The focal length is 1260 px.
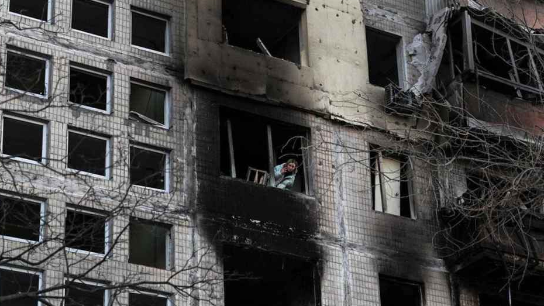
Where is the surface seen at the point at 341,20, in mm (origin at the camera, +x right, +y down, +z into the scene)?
(1478, -2795, 26691)

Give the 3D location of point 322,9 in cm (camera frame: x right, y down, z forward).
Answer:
(106, -302, 2657)

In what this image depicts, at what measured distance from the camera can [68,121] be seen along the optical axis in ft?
72.4

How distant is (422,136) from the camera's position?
1036 inches

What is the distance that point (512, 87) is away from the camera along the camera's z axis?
87.4 ft

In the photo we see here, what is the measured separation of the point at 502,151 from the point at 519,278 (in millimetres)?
5021

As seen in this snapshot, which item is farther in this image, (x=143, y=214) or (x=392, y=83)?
(x=392, y=83)

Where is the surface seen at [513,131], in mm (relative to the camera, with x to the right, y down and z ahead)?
(5001, -435, 26058)

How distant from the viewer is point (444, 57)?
89.9 ft

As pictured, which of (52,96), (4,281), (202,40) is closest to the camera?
(52,96)

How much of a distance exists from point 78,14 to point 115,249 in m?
4.80

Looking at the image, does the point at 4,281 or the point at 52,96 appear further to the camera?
the point at 4,281

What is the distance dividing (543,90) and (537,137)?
108cm

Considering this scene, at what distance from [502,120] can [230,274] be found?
22.7 feet

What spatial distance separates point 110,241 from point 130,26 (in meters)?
4.86

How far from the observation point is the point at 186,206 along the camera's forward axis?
22618 millimetres

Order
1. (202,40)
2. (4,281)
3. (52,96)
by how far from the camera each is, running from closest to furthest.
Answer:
(52,96)
(4,281)
(202,40)

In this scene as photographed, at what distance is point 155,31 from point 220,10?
1.41 meters

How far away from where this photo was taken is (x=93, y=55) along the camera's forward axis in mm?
23035

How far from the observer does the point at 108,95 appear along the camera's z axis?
23.0 meters

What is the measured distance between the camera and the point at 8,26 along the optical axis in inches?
879

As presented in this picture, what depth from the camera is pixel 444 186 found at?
25.9 meters

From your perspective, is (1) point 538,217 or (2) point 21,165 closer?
(2) point 21,165
